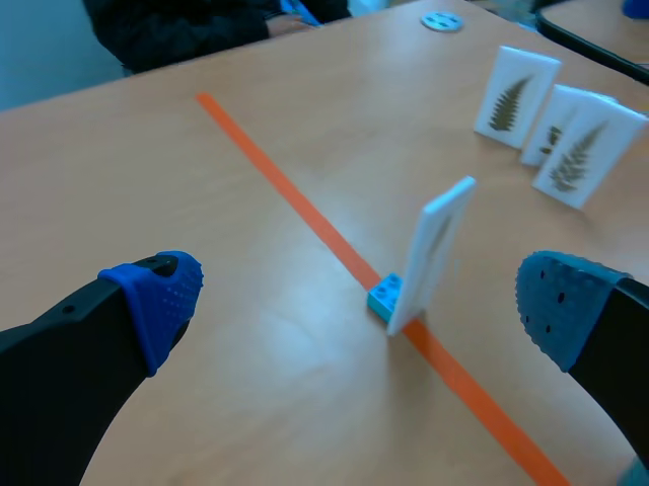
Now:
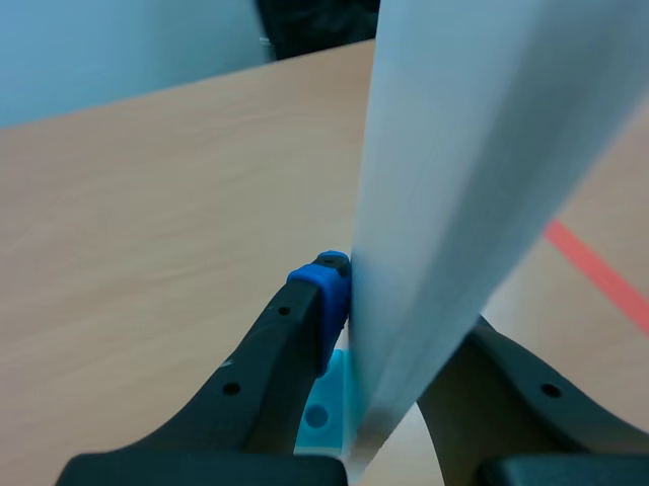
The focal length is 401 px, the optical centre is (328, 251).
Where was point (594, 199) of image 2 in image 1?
[330, 174]
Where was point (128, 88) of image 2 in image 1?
out of view
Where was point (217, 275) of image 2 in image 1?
[55, 254]
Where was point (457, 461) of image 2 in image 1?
on the gripper
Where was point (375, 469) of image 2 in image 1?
hidden
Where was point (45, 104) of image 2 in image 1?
out of view
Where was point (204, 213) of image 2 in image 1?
[44, 210]
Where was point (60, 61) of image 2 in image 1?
out of view
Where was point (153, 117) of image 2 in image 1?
out of view
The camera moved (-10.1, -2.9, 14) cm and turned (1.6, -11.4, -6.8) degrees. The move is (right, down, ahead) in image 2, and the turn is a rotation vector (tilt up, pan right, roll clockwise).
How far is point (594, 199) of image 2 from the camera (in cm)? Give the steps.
Match in image 1: (330, 174)
Lens distortion: small
With the camera's turn undone = (330, 174) rotated by (-1.6, 11.4, 6.8) degrees = (419, 190)
Shift in x = 419 − 594 = -175 px
Pixels from centre = 419 − 328 = 91 px
Depth = (focal length × move right − pixels from centre × move ahead) ÷ shift = (401 × (-10.1) − 91 × 14) ÷ (-175) = (-4050.1 − 1274) ÷ (-175) = -5324.1 ÷ (-175) = 30.4 cm
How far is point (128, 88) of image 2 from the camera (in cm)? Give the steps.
Match in image 1: out of view, so can't triangulate
Estimated depth ≈ 75.9 cm
